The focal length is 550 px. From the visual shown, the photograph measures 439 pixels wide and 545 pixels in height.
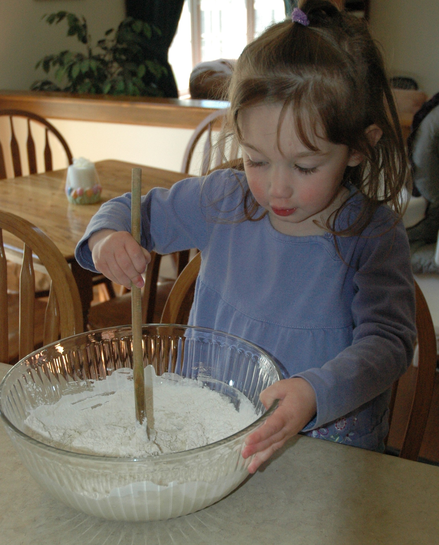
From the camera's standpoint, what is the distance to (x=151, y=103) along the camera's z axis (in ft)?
9.82

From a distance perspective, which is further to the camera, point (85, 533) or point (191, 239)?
point (191, 239)

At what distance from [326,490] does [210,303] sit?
455 millimetres

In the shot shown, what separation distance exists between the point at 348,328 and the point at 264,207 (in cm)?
24

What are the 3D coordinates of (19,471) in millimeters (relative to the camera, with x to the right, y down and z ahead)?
(-217, 216, 593)

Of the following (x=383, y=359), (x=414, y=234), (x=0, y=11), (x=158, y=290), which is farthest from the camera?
(x=0, y=11)

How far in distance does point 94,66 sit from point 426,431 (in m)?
2.84

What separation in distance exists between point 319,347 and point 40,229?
1.71 feet

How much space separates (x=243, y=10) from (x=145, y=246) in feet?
20.2

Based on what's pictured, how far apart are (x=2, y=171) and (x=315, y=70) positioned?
6.72 feet

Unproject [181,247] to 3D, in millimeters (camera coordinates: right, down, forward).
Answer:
(-70, -46, 1000)

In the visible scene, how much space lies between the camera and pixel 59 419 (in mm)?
644

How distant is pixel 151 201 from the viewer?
976 mm

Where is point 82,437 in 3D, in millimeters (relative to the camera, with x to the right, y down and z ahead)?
(-151, 182, 603)

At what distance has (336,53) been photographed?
0.72 metres

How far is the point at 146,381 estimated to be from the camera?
0.72 meters

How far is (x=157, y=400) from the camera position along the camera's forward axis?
69 cm

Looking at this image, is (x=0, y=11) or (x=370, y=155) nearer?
(x=370, y=155)

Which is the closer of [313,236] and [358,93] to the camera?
[358,93]

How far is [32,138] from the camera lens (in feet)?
7.95

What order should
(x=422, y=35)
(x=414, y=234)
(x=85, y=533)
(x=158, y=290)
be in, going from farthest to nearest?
(x=422, y=35), (x=414, y=234), (x=158, y=290), (x=85, y=533)

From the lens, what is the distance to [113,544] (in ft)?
1.63

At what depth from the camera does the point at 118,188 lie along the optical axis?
6.32 ft
